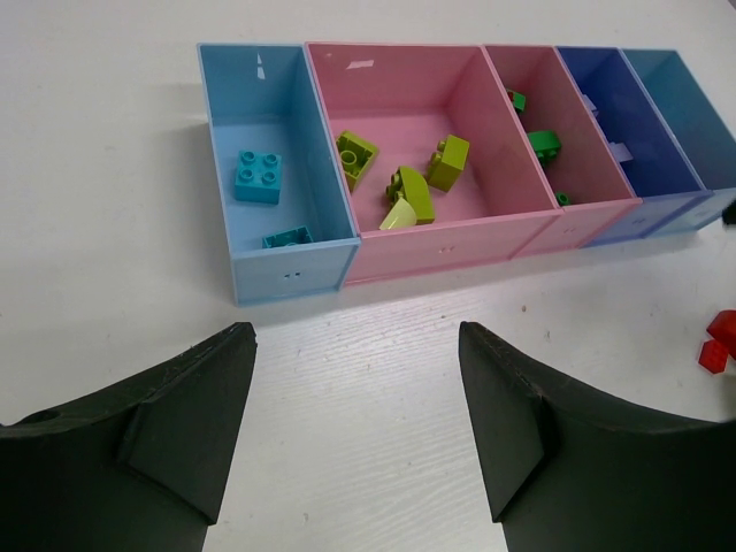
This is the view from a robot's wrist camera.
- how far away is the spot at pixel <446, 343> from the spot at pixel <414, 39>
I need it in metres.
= 0.322
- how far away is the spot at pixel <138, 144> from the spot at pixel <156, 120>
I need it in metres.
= 0.027
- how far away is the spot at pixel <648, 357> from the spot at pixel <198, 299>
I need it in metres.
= 0.352
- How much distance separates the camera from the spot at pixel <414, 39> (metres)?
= 0.459
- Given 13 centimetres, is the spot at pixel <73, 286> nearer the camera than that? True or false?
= False.
